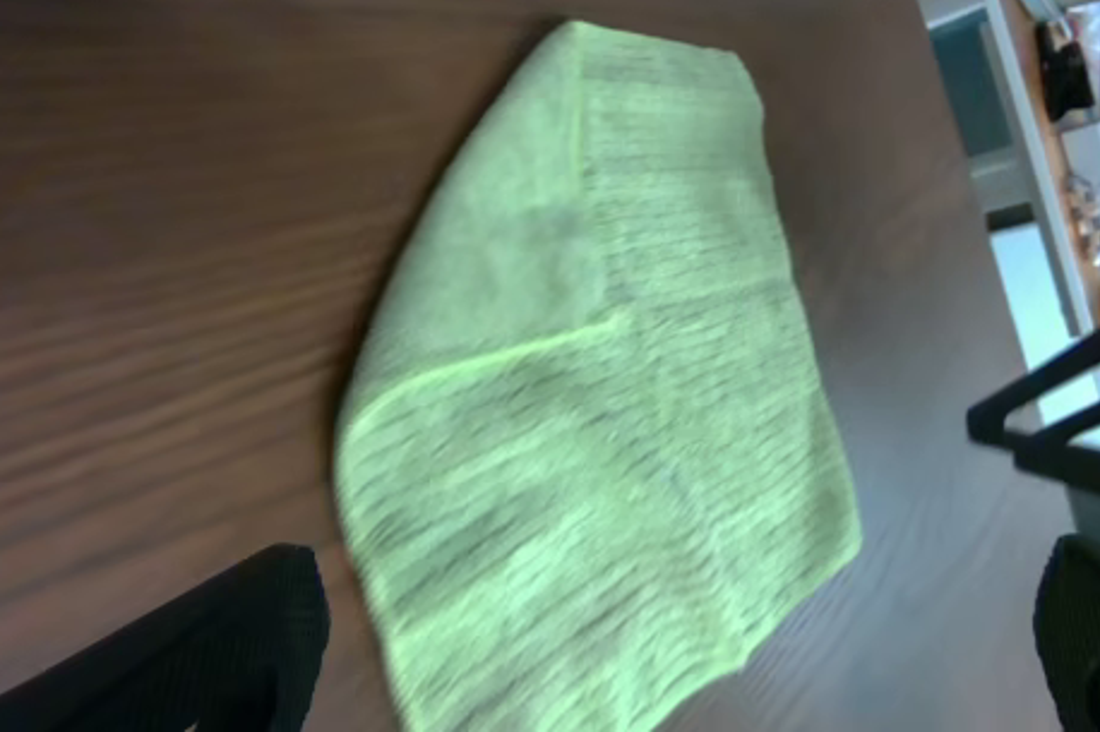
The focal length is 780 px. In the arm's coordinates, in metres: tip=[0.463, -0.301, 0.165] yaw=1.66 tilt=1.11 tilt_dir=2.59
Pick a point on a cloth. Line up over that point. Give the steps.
Cloth: pixel (594, 488)
Where the gripper would land: (151, 573)
Gap right in the picture: about 0.155 m
Gap up in the picture: about 0.035 m
Picture right, in the arm's axes = (cos(yaw), sin(yaw)) = (cos(1.66), sin(1.66)) = (-0.089, 0.996)
Picture up, in the arm's axes = (-sin(yaw), cos(yaw)) = (-0.996, -0.089)
Move = gap right * picture right + gap up * picture up = 0.155 * (-0.089, 0.996) + 0.035 * (-0.996, -0.089) = (-0.049, 0.151) m
Target = tip + move = (0.463, -0.301) + (-0.049, 0.151) = (0.414, -0.150) m
Length of the move = sqrt((-0.049)^2 + 0.151^2) = 0.159 m
Lined up already (within 0.02 m)? 0.159 >= 0.02, so no
